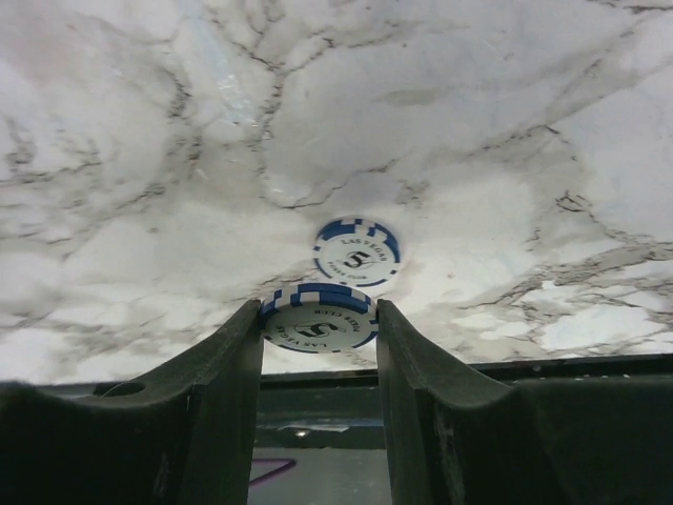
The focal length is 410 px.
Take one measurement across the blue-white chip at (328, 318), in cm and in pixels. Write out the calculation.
Physical span ≈ 3.8 cm
Endpoints: (261, 318), (375, 318)
Apparent span = 375 - 261 = 114 px
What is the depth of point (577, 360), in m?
0.24
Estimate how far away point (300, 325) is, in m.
0.11
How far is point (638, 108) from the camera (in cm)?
12.9
